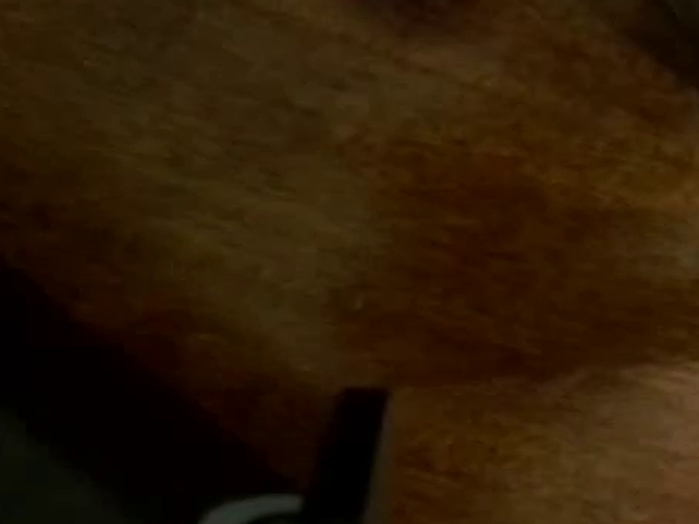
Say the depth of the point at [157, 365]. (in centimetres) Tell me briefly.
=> It's 24.4 cm away.
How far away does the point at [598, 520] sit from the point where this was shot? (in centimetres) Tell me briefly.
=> It's 23.8 cm away.
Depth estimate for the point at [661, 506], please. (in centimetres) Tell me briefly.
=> Maybe 23.6 cm.
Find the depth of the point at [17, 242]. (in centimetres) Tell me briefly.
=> It's 24.4 cm away.
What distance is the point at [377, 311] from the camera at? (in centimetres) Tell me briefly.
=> Roughly 23.9 cm from the viewpoint.
